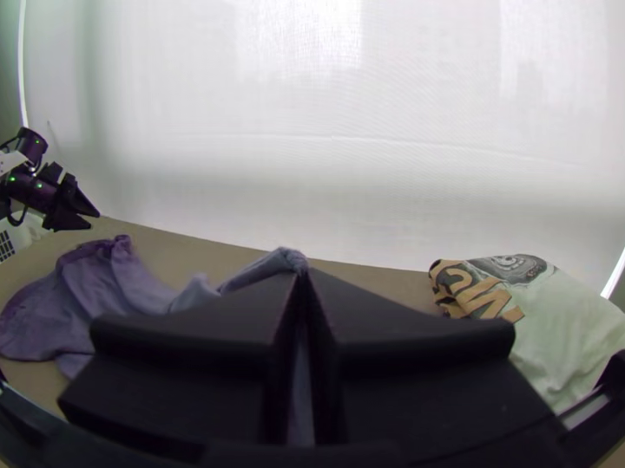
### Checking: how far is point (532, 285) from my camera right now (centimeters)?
30.5 cm.

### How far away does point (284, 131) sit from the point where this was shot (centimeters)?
50.0 cm.

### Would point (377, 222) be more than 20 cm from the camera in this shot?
Yes.

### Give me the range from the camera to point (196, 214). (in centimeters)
62.8 cm.

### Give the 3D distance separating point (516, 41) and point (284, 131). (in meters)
0.449 m.

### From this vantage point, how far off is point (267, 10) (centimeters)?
39.5 cm.

